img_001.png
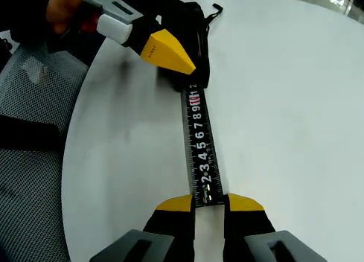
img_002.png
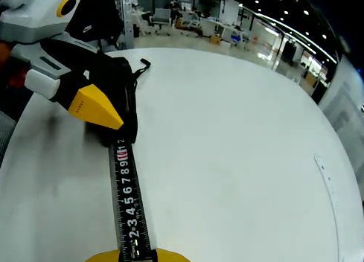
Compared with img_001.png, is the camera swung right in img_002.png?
yes
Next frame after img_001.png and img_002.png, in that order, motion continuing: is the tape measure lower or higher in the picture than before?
lower
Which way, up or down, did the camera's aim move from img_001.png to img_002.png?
up
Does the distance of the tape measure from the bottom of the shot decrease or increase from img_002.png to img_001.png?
increase
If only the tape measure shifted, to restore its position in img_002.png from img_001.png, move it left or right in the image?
left
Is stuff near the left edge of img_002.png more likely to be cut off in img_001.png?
no
